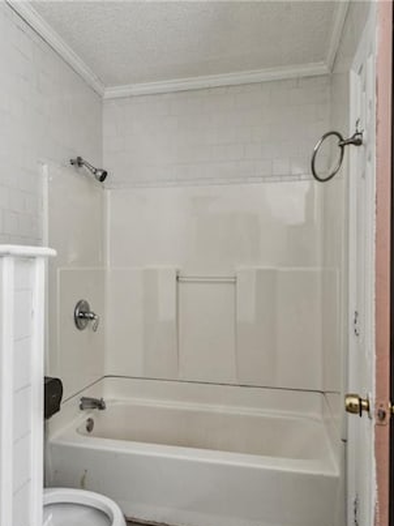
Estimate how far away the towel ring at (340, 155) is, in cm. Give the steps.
Opposite edges: (361, 129), (316, 181)
True size ≈ 24.7 cm
Size in the image = √((361 - 316)² + (181 - 129)²) = 69 px
Focal length ≈ 380 px
Depth = focal length × true size / size in the image = 380 × 24.7 / 69 = 136.0 cm
